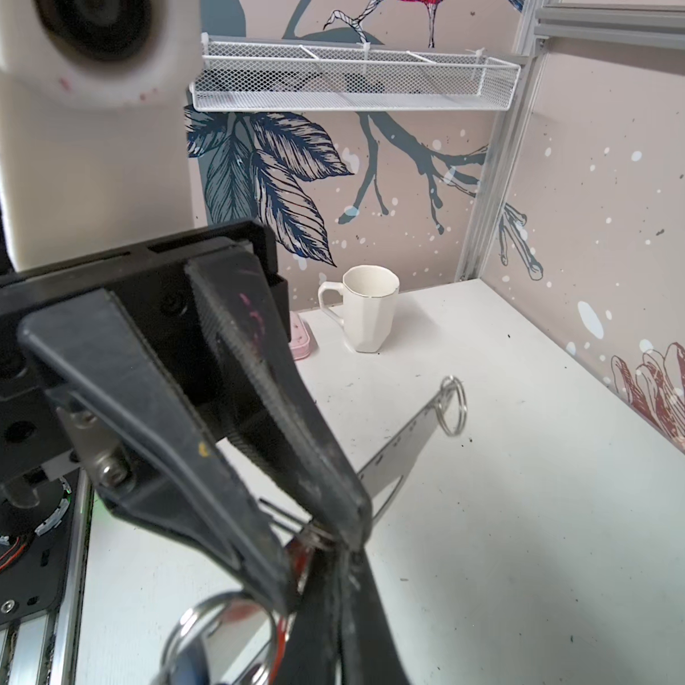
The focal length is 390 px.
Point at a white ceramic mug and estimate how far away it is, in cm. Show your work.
Pixel: (369, 283)
Edges: (339, 325), (397, 277)
Apparent span = √((397 − 339)² + (325 − 277)²) = 75 px
True span ≈ 11.3 cm
Depth = focal length × true span ÷ apparent span = 390 × 11.3 ÷ 75 = 58.8 cm
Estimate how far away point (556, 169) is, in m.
0.651
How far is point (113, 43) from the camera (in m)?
0.077
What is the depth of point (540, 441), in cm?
50.9
